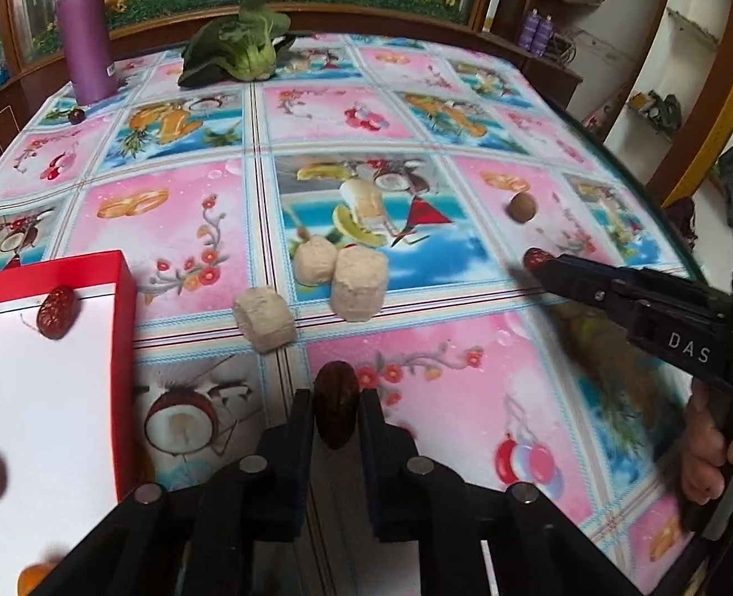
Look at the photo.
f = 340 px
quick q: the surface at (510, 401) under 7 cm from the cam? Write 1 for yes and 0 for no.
0
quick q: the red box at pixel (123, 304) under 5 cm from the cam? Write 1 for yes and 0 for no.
0
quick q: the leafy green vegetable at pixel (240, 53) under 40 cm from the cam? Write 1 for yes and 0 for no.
1
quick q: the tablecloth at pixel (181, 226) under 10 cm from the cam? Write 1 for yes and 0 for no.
0
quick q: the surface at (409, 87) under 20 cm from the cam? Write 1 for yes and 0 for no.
0
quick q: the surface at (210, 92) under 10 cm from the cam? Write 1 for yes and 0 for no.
0
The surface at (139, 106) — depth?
Approximately 26.3 cm.
